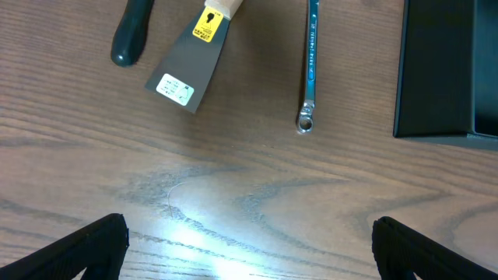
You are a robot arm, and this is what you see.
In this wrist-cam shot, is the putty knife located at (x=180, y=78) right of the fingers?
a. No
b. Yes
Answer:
a
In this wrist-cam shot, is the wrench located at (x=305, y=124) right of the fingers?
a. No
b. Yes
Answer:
b
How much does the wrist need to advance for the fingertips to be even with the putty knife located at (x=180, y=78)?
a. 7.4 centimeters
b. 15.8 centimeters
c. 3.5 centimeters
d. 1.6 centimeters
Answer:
b
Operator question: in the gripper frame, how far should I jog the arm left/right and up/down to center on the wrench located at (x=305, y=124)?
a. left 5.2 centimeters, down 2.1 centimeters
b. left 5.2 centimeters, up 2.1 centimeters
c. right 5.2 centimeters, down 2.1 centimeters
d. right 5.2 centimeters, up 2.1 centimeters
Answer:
c
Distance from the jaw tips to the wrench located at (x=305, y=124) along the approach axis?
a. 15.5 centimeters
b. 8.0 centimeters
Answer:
a
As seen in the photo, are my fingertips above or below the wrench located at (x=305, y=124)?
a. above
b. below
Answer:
b
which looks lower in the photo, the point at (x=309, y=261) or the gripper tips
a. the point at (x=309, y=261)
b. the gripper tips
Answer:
a
